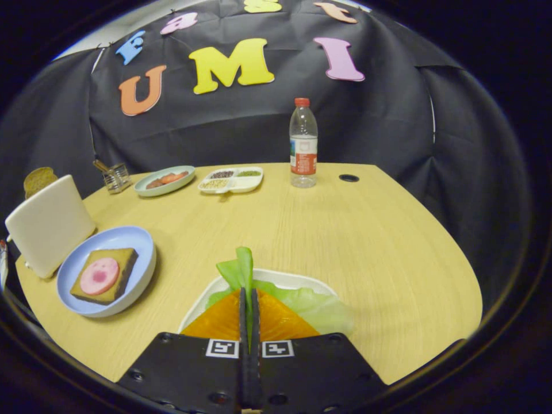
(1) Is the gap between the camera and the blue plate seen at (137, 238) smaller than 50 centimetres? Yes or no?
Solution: yes
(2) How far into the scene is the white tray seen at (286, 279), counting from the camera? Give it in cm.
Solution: 18.6 centimetres
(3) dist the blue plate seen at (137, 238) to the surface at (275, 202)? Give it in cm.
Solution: 27.7 centimetres
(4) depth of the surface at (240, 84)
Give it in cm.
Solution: 57.1 centimetres
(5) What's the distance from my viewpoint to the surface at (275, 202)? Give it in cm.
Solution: 37.9 centimetres
